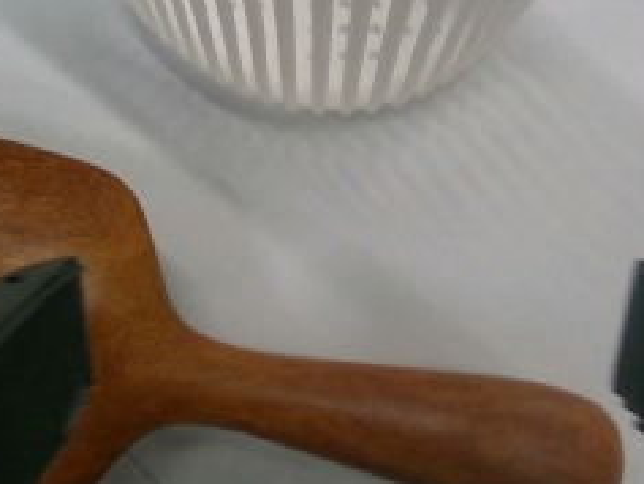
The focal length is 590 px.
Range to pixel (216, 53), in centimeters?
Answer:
About 14.0 cm from the camera.
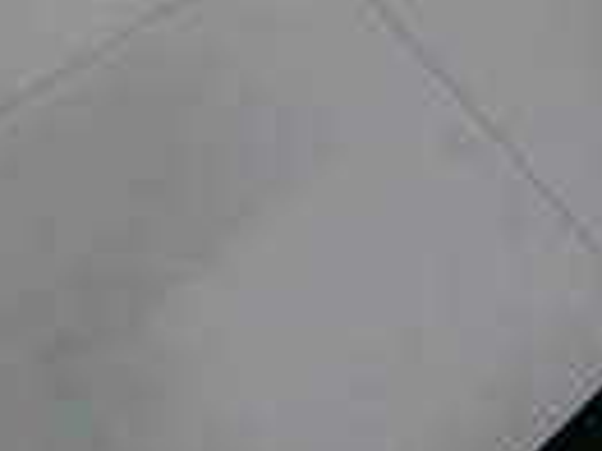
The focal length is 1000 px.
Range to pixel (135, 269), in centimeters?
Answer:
About 18.2 cm from the camera.
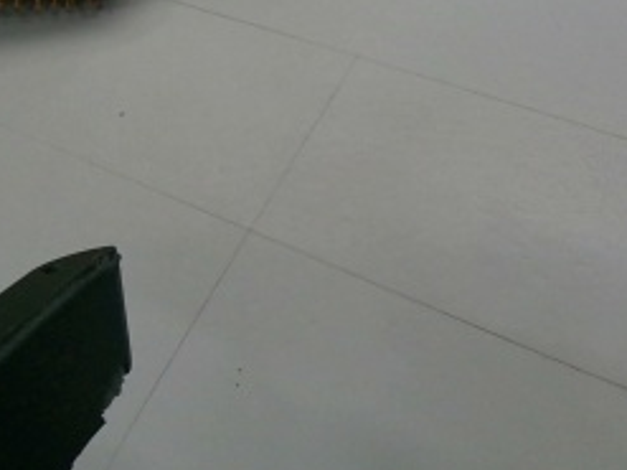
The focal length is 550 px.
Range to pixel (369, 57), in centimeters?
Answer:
About 23.9 cm from the camera.
